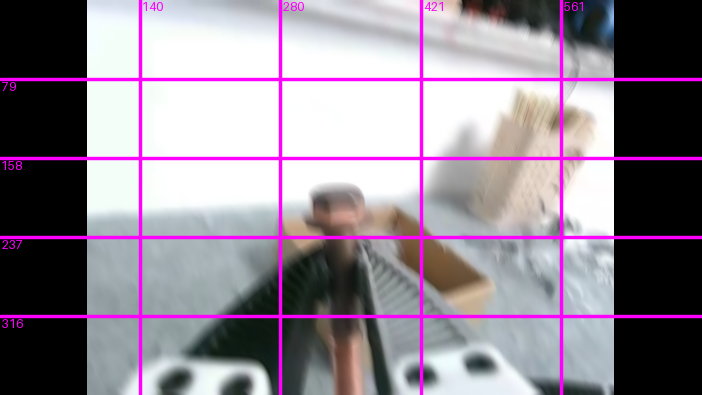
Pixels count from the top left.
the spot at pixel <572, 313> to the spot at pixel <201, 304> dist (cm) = 43.4
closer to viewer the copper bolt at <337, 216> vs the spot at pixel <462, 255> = copper bolt at <337, 216>
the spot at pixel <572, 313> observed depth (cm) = 46.4
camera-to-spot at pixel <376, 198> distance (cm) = 68.7
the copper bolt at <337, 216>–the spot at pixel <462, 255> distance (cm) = 47.4
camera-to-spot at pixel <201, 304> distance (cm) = 34.9
